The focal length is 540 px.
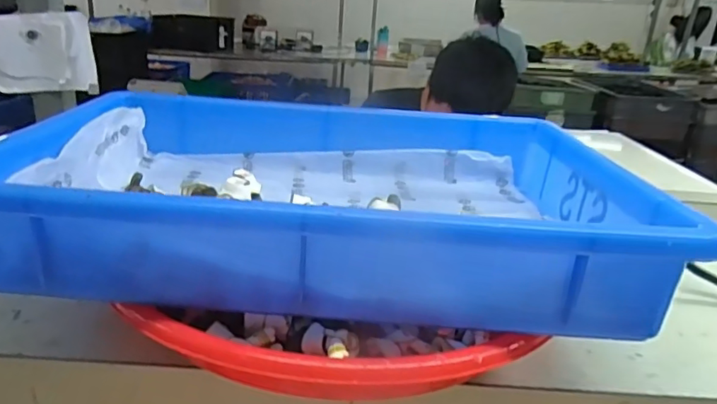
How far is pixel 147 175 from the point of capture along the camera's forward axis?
426 millimetres

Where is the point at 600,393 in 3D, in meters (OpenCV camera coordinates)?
(0.125, 0.099, 0.291)

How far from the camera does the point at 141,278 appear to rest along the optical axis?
0.251 metres

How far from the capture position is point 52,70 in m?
0.488

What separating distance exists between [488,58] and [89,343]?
1008 millimetres

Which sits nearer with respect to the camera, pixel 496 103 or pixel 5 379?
pixel 5 379

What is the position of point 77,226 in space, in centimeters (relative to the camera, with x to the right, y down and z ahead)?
(-12.9, 1.1, 23.7)

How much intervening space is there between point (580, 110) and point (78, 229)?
2.482 metres

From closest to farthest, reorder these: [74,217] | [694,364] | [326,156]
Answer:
1. [74,217]
2. [694,364]
3. [326,156]

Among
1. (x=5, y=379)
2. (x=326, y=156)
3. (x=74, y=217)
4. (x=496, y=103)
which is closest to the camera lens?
(x=74, y=217)

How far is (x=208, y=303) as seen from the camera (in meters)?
0.250

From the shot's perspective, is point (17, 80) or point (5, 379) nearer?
point (5, 379)

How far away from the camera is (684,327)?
35.3 cm

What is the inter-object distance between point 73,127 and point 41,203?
0.494 feet

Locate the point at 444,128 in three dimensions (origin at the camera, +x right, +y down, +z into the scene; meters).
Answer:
(0.070, -0.060, 0.452)

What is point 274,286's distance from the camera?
246 millimetres

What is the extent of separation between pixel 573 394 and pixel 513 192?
19.7 cm

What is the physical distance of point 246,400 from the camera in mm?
291

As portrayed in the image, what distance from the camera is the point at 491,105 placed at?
113.9 cm

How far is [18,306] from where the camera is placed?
0.304 m

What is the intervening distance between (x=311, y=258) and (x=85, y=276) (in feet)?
0.371

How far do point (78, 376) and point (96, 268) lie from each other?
0.070 m

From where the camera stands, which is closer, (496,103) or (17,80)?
(17,80)
